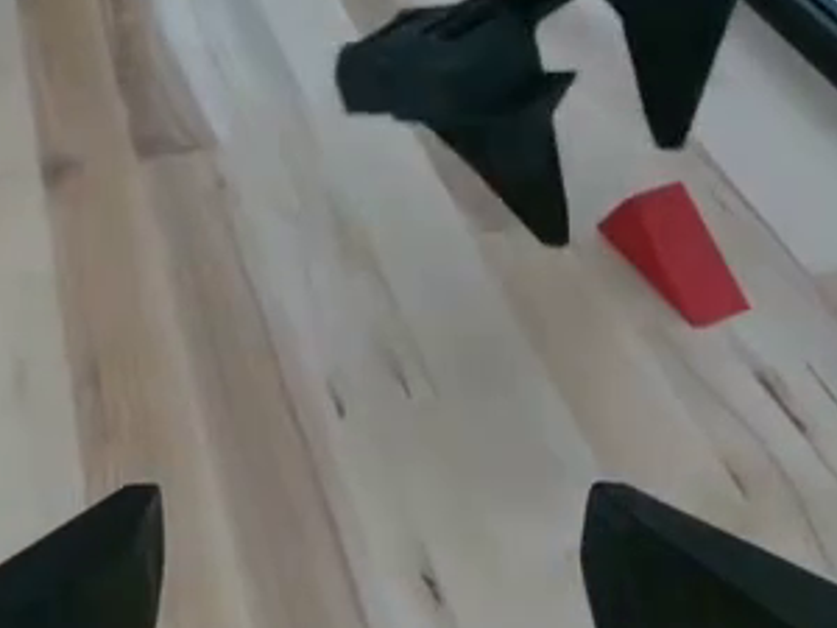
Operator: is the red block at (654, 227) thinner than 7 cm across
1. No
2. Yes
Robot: 2
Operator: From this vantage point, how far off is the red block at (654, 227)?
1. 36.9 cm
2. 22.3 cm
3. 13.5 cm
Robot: 1
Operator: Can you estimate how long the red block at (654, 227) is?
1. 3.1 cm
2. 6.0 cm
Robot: 2
